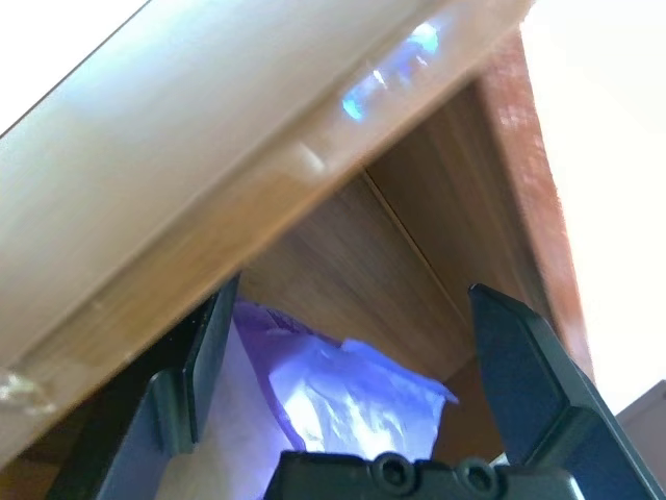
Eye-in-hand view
Straight-line distance, the surface at (204,323) to the surface at (358,73): 5.5 cm.
The z-distance from the camera to the surface at (276,57) is 8.4 cm.
Along the camera's viewing axis, the surface at (27,291) is 8.1 cm out.
Measured from the camera, the surface at (604,424) is 6.8 cm away.
The surface at (358,73) is at a depth of 7.4 cm.
By my estimate, the surface at (204,323) is 7.9 cm from the camera.
The surface at (604,424) and the surface at (27,291) are 10.9 cm apart.
